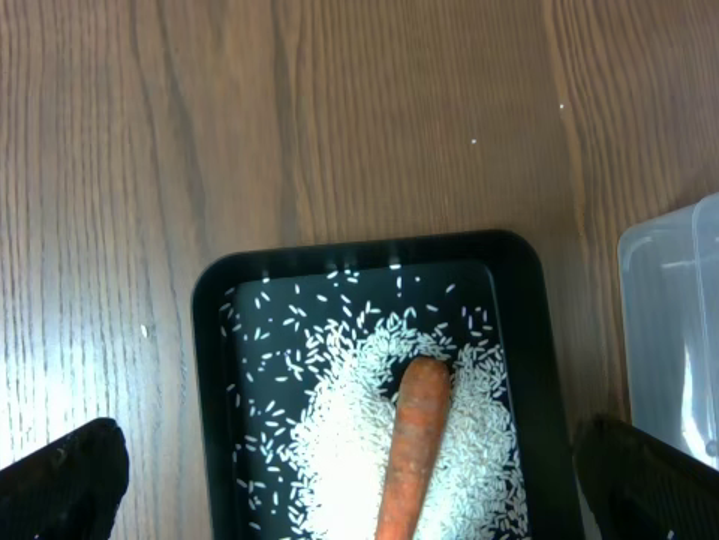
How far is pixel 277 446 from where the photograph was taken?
269 millimetres

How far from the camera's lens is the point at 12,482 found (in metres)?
0.068

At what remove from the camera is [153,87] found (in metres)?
0.283

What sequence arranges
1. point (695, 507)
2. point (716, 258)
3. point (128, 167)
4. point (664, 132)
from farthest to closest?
point (664, 132)
point (128, 167)
point (716, 258)
point (695, 507)

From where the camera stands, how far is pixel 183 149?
0.282 metres

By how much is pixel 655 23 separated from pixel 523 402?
29.8cm

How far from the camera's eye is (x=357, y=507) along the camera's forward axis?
272mm

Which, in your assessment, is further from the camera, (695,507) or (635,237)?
(635,237)

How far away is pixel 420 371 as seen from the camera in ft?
0.878

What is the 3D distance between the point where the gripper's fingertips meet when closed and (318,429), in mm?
188

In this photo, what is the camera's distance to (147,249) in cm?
27.1

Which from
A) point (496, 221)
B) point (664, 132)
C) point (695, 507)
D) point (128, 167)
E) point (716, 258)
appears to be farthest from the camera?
point (664, 132)

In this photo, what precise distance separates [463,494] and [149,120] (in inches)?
11.24

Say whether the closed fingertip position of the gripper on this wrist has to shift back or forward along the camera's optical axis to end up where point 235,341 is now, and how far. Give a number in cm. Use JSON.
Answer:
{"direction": "forward", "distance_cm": 17.7}

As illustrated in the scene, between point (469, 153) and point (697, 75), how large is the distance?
19.9 cm

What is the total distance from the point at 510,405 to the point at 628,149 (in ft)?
0.652

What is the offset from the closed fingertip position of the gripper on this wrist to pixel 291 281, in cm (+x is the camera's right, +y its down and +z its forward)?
(-3.6, -2.7, 18.6)

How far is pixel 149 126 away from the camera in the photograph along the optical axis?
0.918ft

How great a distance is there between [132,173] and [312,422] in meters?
0.175

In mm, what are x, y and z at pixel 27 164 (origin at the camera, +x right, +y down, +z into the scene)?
(-185, -59, 264)

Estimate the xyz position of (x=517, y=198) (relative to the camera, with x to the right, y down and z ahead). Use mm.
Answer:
(103, -47, 321)

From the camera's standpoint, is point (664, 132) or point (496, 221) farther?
point (664, 132)

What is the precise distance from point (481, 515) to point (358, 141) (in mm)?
236

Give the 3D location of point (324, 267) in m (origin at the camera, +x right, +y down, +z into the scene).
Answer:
(-0.020, -0.001, 0.281)

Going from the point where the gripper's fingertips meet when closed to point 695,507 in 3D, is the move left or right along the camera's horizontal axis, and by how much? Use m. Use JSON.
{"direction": "right", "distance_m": 0.047}

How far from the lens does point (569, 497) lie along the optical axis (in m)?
0.266
